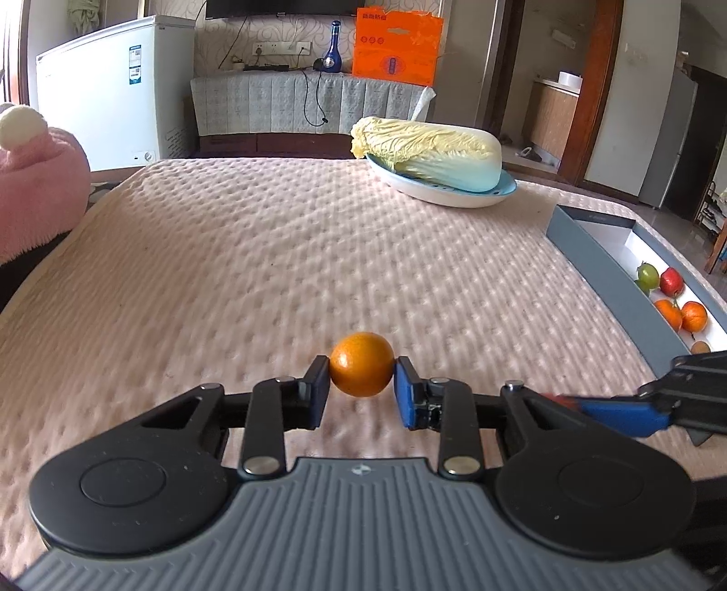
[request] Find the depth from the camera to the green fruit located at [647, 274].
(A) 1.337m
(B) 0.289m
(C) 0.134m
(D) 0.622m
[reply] (B)
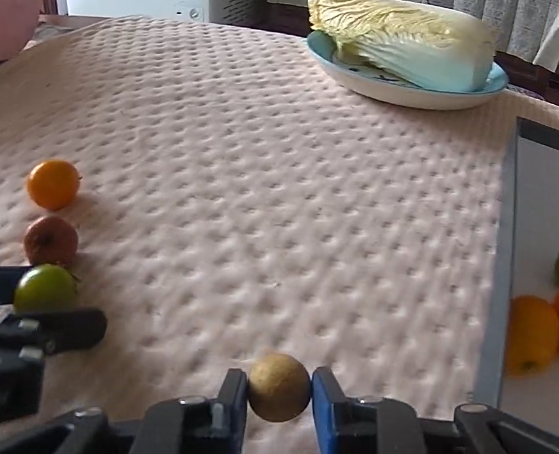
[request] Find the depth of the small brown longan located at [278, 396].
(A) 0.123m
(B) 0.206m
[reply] (A)
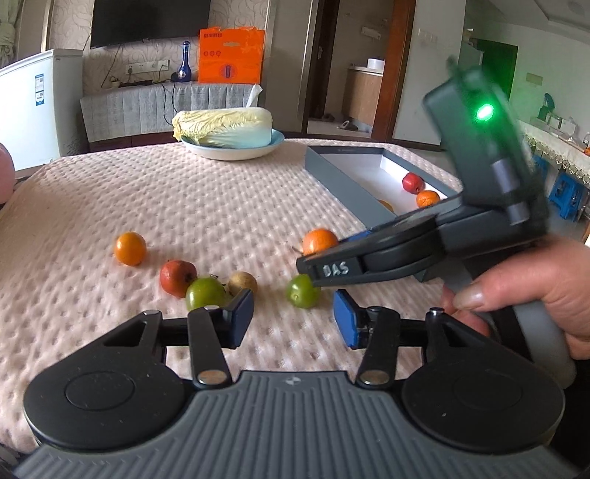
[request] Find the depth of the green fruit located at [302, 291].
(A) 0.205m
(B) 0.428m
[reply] (A)
